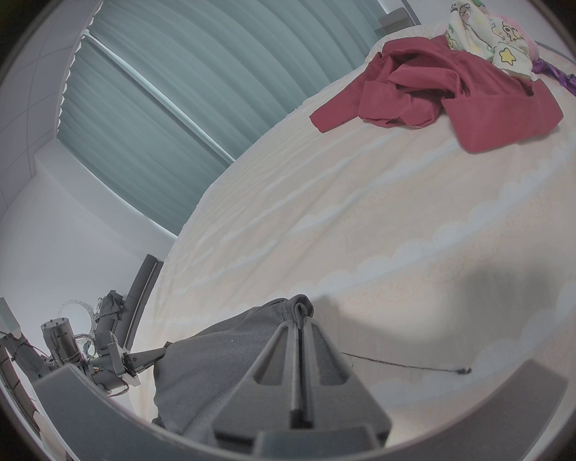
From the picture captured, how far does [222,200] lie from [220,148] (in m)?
1.098

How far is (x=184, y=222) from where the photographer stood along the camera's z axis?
202.3cm

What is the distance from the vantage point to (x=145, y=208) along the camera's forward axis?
5.964 ft

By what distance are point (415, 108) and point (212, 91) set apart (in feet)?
4.922

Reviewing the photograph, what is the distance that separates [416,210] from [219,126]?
157.9 cm

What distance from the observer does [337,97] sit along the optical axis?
24.0cm

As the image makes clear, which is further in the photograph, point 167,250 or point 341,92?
point 167,250

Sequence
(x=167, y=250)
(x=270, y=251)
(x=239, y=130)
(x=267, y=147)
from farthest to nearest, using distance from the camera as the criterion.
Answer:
(x=167, y=250) → (x=239, y=130) → (x=267, y=147) → (x=270, y=251)

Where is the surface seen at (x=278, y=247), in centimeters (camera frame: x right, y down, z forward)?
(-1.0, 1.8, 18.4)

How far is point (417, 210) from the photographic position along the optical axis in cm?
10.0

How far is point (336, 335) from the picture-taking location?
0.092 metres

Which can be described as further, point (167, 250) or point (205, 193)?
point (167, 250)

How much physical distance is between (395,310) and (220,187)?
894 mm

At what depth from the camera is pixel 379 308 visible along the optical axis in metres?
0.085

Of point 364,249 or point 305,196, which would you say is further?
point 305,196

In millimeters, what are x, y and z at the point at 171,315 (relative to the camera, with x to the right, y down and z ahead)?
(-268, 190, 309)

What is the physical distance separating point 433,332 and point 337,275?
2.87 inches

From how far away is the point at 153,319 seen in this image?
0.405 metres

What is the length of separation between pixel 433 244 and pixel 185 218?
236.6 cm

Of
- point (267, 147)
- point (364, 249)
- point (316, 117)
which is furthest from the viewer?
point (267, 147)

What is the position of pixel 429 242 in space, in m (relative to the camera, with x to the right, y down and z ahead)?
(0.089, 0.007, 0.084)

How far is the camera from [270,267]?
173 mm

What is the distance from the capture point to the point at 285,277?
0.496 feet
